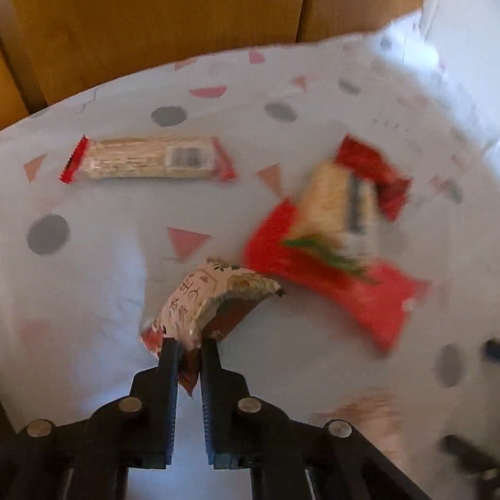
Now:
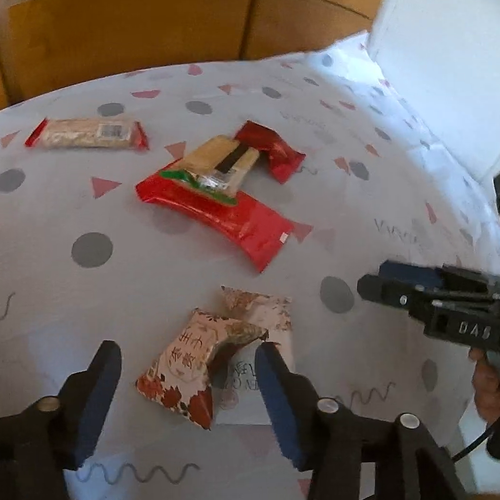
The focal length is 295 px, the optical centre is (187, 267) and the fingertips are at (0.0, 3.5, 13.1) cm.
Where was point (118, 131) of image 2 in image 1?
[195, 158]
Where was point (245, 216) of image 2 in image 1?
[370, 283]
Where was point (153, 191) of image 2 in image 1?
[267, 259]
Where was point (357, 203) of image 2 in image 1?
[460, 239]
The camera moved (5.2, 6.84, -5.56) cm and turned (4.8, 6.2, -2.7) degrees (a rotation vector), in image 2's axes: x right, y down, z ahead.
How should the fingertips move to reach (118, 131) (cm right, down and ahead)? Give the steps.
In image 1: (195, 158)
Lens distortion: too large to triangulate
Estimated depth ≈ 24.6 cm
Right of the camera ≈ -6.3 cm
Down from the camera ≈ -12.5 cm
Offset = (right, down, depth) - fingertips = (-6.3, -12.5, 24.6) - (0.0, 3.5, 13.1) = (-6.3, -16.0, 11.5) cm
If I closed now, would that point be between the fingertips? no
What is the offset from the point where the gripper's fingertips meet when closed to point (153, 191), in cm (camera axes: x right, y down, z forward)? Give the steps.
In image 1: (267, 259)
Lens distortion: small
With the camera's turn undone = (267, 259) rotated by (-4.8, -6.2, 2.7) degrees = (233, 287)
Shift in y = 287 - 191 = 96 px
Pixels from centre = 287 - 267 = 20 px
Depth = (focal length · move down - pixels from centre · move ahead) / shift = (295 · 6.84 - 20 · (-5.56)) / 96 = (2017.8 - (-111.2)) / 96 = 2129 / 96 = 22.2 cm
Right of the camera ≈ -2.6 cm
Down from the camera ≈ -5.9 cm
Offset = (right, down, depth) - fingertips = (-2.6, -5.9, 22.2) - (0.0, 3.5, 13.1) = (-2.6, -9.4, 9.1) cm
If I closed now, would that point be between the fingertips? no
